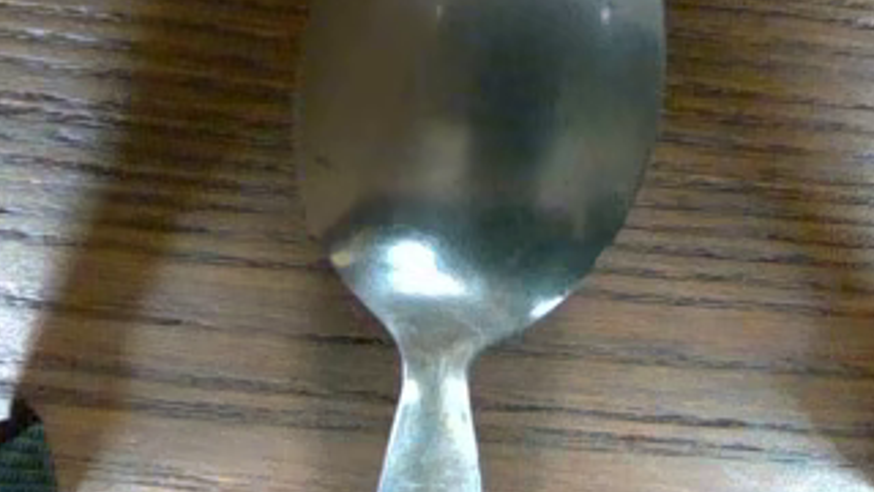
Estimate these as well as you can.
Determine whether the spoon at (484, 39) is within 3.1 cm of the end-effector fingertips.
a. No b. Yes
a
